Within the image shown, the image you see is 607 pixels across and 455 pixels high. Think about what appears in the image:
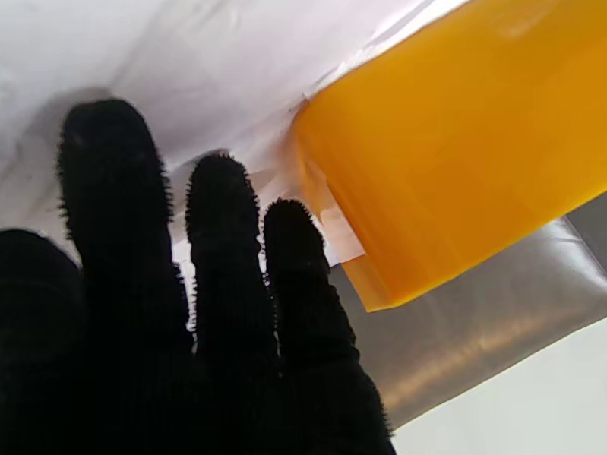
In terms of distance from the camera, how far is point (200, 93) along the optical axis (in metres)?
0.091

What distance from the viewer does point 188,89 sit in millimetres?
88

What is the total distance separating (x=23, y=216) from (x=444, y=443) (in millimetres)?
464

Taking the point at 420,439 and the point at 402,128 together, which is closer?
the point at 402,128

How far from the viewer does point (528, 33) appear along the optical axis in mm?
114

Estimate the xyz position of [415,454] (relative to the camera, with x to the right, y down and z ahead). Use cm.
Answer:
(11.1, 23.1, 43.5)

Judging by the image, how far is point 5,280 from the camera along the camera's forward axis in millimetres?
68

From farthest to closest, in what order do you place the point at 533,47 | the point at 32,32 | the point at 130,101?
the point at 533,47, the point at 130,101, the point at 32,32

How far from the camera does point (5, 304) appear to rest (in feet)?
0.220

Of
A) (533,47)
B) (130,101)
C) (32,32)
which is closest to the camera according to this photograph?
(32,32)

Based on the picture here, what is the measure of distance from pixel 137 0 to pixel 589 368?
562mm

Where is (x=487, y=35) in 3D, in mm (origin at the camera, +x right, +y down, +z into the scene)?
(46, -49, 115)

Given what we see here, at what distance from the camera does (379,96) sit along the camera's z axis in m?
0.116

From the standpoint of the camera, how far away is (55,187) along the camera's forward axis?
9.0 centimetres

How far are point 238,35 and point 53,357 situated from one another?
2.82 inches

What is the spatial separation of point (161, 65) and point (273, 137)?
5.6cm

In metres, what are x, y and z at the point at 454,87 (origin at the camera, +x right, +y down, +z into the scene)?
(0.038, -0.035, 0.114)

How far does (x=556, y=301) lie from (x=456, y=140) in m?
0.473

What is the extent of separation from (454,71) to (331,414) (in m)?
0.091

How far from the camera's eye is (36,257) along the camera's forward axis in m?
0.073

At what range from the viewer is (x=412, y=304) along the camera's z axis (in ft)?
1.600

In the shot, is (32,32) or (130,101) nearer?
(32,32)

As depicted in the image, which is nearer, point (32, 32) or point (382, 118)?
point (32, 32)
